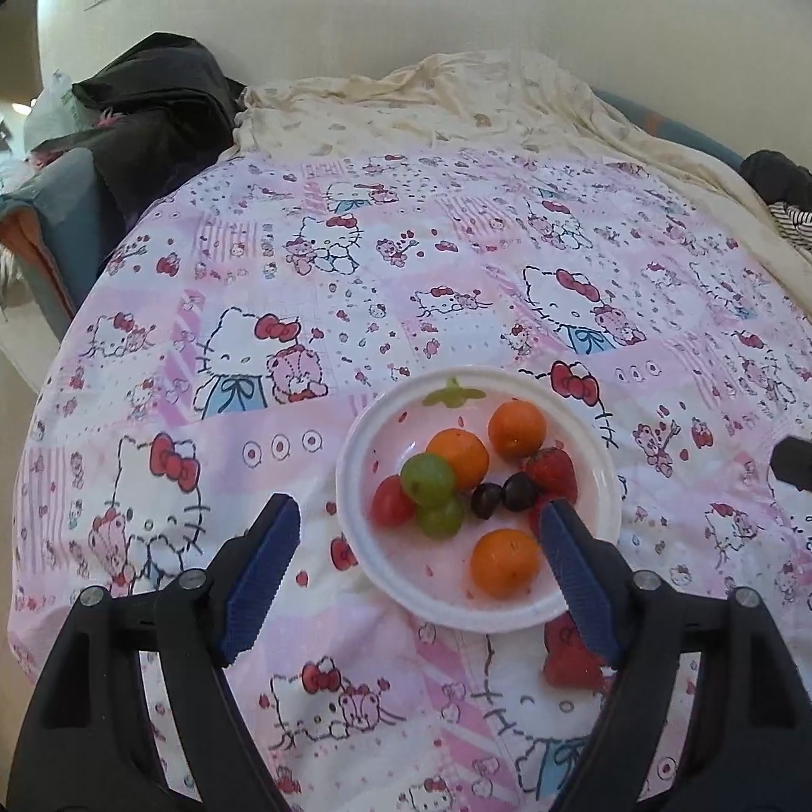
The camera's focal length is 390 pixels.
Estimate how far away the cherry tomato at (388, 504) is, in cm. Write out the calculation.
Actual span ≈ 2.9 cm
Edges: (378, 485), (399, 526)
Span in pixels = √((399 - 378)² + (526 - 485)²) = 46 px
Depth = focal length × actual span / span in pixels = 390 × 2.9 / 46 = 24.6 cm
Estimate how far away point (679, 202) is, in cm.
64.4
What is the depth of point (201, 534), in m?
0.213
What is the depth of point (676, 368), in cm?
32.8
